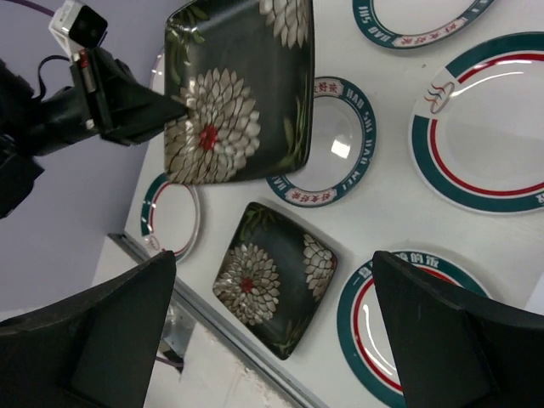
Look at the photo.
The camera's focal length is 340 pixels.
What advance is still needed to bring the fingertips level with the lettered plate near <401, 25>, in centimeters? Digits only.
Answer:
40.4
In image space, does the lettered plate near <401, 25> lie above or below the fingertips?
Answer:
above
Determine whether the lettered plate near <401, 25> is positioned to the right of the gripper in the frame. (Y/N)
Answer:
Y
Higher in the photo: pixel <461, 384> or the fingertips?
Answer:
the fingertips
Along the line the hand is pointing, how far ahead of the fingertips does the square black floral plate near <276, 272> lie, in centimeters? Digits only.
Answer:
19.8
